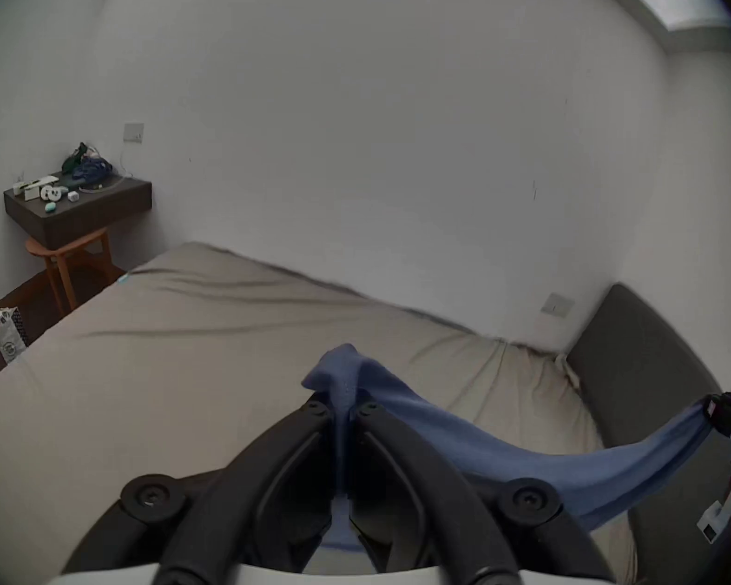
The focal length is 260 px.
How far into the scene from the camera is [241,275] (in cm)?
93.7

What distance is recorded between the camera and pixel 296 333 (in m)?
0.780

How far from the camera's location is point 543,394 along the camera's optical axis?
853 millimetres

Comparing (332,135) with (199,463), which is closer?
(199,463)

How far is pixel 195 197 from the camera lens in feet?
3.111

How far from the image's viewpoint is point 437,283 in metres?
1.028

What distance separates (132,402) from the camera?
399 mm

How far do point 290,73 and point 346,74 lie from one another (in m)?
0.206

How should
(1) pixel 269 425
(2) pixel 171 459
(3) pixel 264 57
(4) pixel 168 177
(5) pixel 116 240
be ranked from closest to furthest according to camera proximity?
(2) pixel 171 459
(1) pixel 269 425
(3) pixel 264 57
(4) pixel 168 177
(5) pixel 116 240

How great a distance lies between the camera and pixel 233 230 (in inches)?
39.72

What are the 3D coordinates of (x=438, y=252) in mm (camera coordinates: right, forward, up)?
(276, 965, 148)

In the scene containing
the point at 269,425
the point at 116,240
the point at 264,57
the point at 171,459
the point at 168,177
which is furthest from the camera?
the point at 116,240

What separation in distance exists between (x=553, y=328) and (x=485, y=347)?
0.407m

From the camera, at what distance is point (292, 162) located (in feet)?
2.810

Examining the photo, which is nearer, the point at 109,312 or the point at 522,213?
the point at 109,312

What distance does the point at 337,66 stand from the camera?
0.673 meters

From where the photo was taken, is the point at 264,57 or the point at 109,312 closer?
the point at 109,312

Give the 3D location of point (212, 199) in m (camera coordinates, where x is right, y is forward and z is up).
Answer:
(-0.649, 0.950, 0.393)

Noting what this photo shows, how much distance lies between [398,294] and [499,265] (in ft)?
1.393

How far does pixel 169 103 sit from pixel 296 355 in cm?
120.5

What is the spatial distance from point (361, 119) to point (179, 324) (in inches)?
34.32

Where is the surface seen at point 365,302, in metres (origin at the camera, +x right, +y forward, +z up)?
(-0.001, 1.040, -0.041)

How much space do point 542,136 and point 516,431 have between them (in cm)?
98.9
